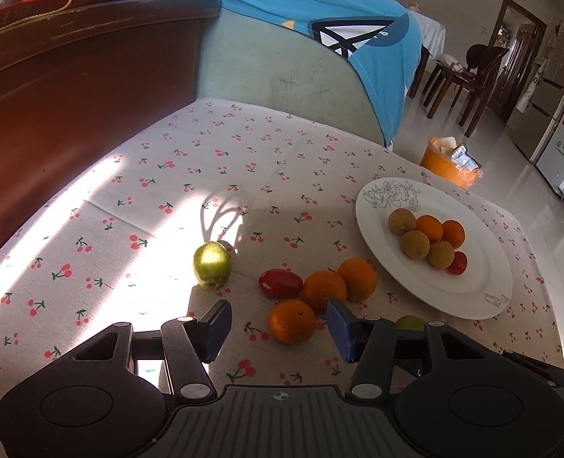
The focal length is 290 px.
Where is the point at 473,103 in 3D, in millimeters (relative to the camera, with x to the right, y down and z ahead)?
(1588, -1060, 1902)

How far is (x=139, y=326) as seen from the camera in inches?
6.70

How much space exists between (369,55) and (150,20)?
0.920ft

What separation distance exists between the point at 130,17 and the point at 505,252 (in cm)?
53.2

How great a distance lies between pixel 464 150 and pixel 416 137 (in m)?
0.859

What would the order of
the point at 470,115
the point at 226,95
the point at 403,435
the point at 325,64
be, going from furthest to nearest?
the point at 470,115 → the point at 226,95 → the point at 325,64 → the point at 403,435

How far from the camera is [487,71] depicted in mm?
1546

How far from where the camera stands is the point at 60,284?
0.561 feet

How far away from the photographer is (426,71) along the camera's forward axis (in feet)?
8.740

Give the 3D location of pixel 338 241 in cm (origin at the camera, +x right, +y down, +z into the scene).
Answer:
(5.2, 1.1, 26.8)

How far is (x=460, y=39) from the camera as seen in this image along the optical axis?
10.171 ft

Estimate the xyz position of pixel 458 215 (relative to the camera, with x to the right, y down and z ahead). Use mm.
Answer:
(231, -20, 334)

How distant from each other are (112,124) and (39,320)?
229mm

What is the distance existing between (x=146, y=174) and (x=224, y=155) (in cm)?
9.6

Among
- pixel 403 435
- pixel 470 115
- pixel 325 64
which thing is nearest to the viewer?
pixel 403 435

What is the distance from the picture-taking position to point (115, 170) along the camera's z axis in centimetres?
26.8

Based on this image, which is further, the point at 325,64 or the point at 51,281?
the point at 325,64

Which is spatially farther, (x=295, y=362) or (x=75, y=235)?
(x=75, y=235)

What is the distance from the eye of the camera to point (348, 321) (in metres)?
0.112

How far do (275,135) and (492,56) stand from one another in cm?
228.4

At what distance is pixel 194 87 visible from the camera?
1.381 ft

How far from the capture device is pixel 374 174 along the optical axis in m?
0.376
